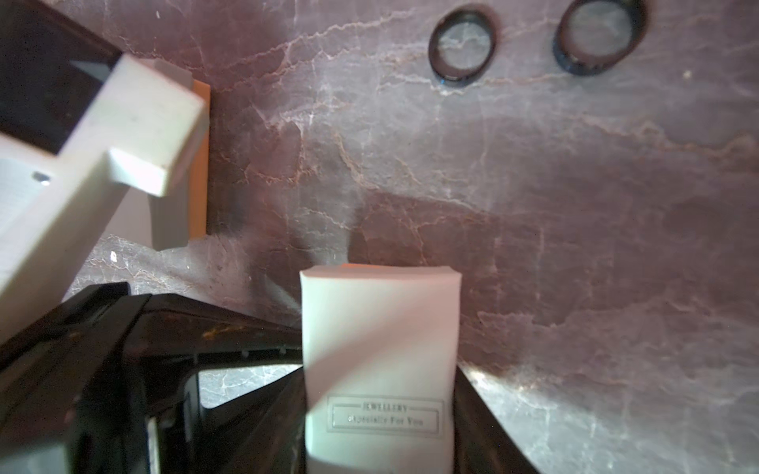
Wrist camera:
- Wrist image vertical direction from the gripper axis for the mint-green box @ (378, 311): up
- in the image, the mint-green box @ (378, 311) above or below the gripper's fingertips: above
